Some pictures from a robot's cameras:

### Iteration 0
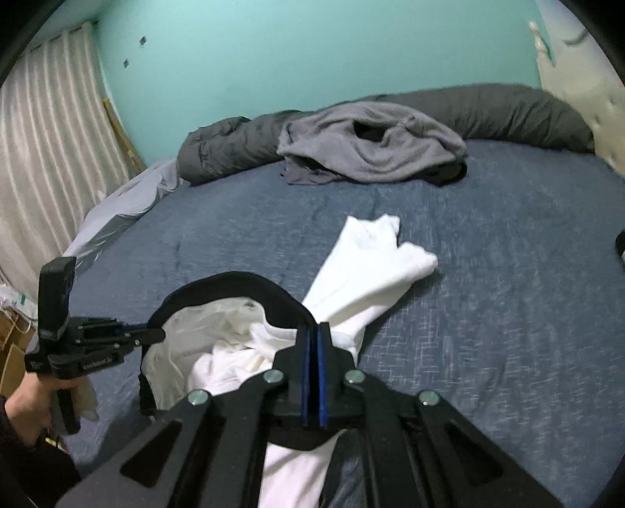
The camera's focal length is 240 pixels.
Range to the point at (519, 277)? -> roughly 222 mm
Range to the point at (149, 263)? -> roughly 548 mm
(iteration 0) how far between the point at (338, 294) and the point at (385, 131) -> roughly 556 mm

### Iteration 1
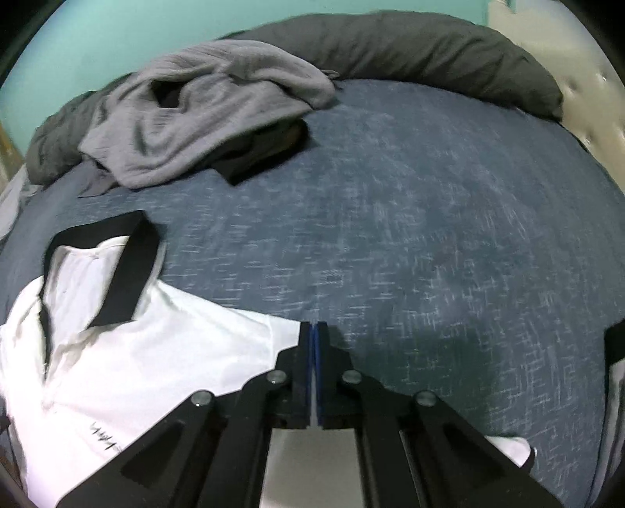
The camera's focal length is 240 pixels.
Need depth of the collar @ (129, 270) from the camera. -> roughly 157 mm
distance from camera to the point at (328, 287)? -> roughly 152 mm
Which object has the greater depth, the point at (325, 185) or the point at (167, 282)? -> the point at (325, 185)
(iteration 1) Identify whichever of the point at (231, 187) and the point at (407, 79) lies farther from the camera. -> the point at (407, 79)

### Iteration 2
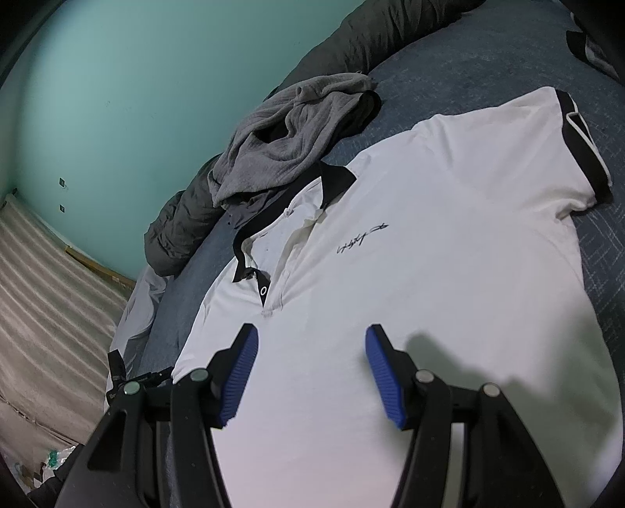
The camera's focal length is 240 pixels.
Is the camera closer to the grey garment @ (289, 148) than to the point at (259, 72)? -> yes
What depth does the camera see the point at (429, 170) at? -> roughly 185 mm

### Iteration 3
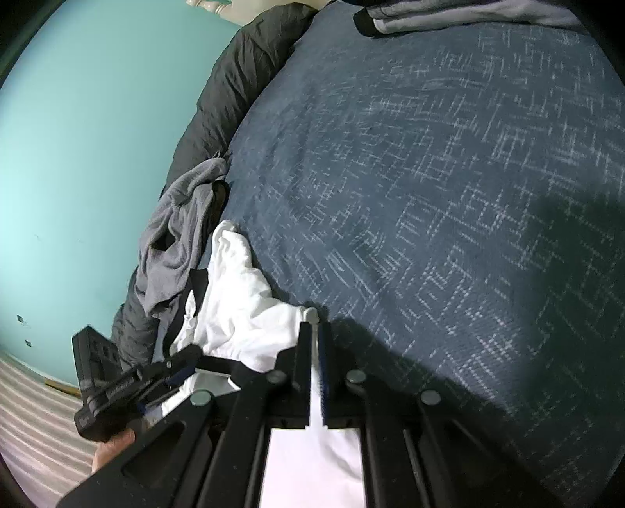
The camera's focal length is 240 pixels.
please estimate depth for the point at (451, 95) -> roughly 96 mm
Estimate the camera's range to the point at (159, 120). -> roughly 732 mm
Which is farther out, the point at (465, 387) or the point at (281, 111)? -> the point at (281, 111)
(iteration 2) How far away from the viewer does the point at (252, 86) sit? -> roughly 789 mm
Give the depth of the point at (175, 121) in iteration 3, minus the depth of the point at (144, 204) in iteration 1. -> 531 mm
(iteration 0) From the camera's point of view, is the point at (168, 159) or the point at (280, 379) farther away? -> the point at (168, 159)
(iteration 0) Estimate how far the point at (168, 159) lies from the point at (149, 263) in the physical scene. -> roughly 1397 mm
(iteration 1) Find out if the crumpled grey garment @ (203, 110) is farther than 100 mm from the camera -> yes
